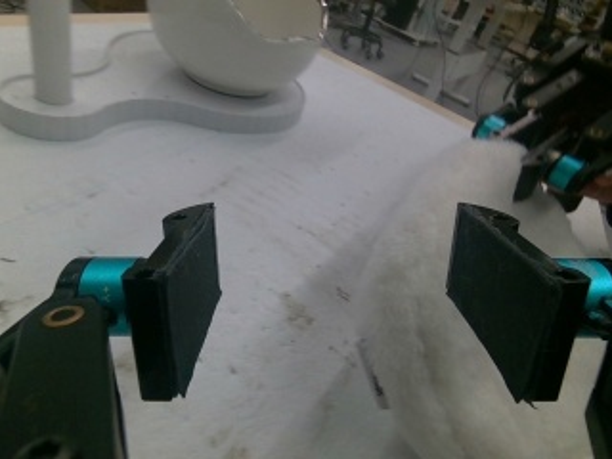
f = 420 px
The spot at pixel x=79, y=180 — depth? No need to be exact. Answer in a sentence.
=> Relative to the camera, the spot at pixel x=79, y=180 sits at a depth of 21 centimetres.
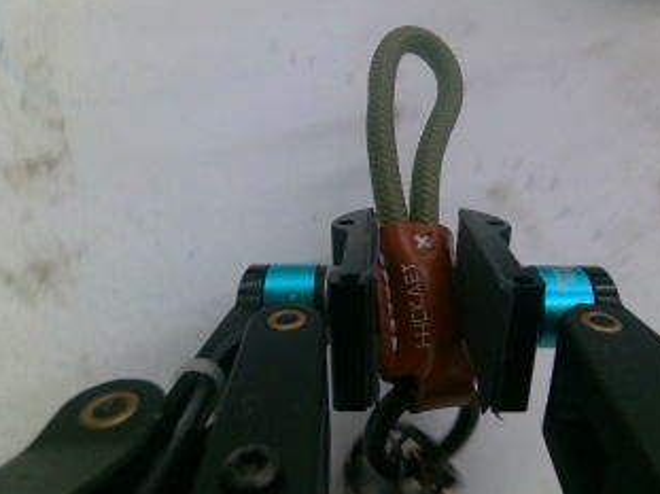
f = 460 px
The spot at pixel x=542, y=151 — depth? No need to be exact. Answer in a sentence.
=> Relative to the camera, the spot at pixel x=542, y=151 sits at a depth of 18 centimetres.
